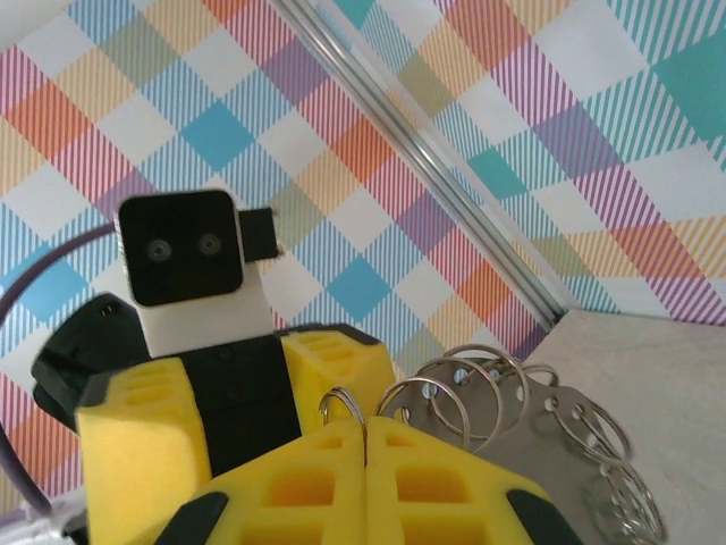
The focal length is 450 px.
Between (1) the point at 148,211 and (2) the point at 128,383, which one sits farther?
(1) the point at 148,211

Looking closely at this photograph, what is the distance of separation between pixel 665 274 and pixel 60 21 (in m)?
0.940

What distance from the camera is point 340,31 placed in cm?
72.7

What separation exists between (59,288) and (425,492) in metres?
0.760

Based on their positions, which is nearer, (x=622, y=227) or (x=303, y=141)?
(x=622, y=227)

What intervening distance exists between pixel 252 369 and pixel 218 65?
0.704 meters

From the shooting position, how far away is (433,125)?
2.391ft

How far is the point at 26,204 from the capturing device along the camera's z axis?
2.174 feet

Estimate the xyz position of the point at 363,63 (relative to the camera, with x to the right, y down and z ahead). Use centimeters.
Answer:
(1.0, -35.7, 75.1)

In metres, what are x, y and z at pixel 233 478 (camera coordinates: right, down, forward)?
(-0.019, 0.031, 0.068)

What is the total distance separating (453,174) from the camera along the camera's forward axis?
79.5cm

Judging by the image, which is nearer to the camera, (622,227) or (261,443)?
(261,443)

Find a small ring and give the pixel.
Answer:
(344, 407)

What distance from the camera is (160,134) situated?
0.709 m

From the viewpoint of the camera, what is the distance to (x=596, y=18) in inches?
15.97

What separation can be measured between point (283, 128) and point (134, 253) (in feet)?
2.120

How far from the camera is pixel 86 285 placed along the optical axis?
0.682 meters

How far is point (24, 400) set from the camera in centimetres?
66.1
